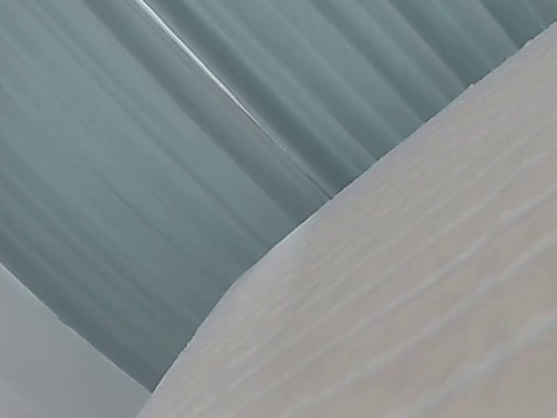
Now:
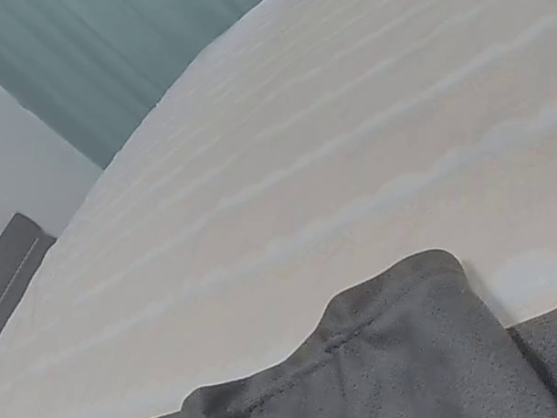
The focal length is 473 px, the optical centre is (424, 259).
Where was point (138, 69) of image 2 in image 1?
[172, 294]
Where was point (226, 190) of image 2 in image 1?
out of view
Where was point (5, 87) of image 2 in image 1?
[45, 303]
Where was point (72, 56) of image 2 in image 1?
[109, 279]
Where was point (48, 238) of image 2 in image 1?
out of view
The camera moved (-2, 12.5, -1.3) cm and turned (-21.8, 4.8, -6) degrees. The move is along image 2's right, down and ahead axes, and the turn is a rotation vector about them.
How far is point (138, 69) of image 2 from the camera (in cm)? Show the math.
Match in image 1: (172, 294)
Lens distortion: too large to triangulate
Depth by eye ≈ 174.2 cm
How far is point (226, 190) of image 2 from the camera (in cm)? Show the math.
Match in image 1: out of view, so can't triangulate
Depth by eye ≈ 36.3 cm
